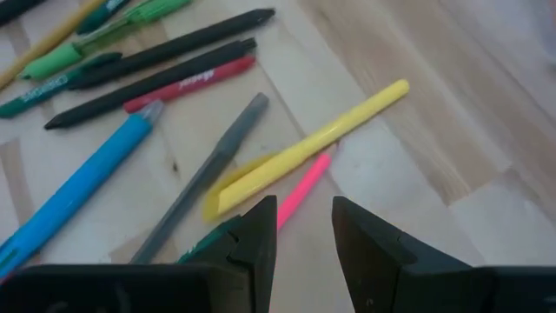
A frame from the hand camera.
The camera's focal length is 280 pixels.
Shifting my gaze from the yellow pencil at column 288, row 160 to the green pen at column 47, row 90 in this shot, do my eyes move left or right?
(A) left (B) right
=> (A) left
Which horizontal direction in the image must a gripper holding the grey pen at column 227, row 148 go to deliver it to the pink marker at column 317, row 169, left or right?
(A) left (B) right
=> (B) right
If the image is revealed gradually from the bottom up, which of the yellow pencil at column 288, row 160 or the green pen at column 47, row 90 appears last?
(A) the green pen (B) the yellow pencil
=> (A) the green pen
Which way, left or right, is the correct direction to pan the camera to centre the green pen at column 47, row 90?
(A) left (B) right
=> (A) left
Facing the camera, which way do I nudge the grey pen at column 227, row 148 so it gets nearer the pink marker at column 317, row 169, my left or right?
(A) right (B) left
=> (B) left
